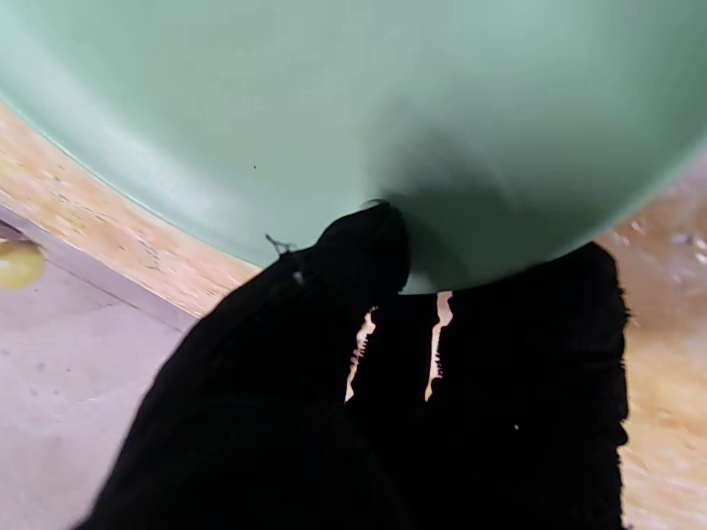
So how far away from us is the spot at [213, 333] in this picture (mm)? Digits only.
71
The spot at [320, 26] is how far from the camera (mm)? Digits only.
92
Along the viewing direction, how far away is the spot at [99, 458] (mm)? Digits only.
330
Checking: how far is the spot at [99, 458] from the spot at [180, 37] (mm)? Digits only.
358
